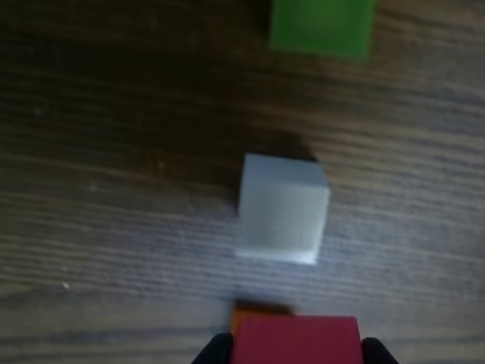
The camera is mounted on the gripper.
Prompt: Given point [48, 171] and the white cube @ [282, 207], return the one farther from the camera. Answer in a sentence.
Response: Seen from the camera, of point [48, 171] and the white cube @ [282, 207] the further one is point [48, 171].

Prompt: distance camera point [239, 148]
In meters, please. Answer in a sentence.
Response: From where the picture was taken, point [239, 148] is about 0.15 m away.

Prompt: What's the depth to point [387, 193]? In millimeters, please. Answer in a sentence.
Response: The distance between the lens and point [387, 193] is 157 mm.

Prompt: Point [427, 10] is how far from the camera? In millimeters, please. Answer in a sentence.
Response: The estimated depth of point [427, 10] from the camera is 137 mm.

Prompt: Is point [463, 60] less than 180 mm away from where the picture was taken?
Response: yes

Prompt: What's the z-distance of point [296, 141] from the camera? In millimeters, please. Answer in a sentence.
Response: The camera sees point [296, 141] at a depth of 152 mm.

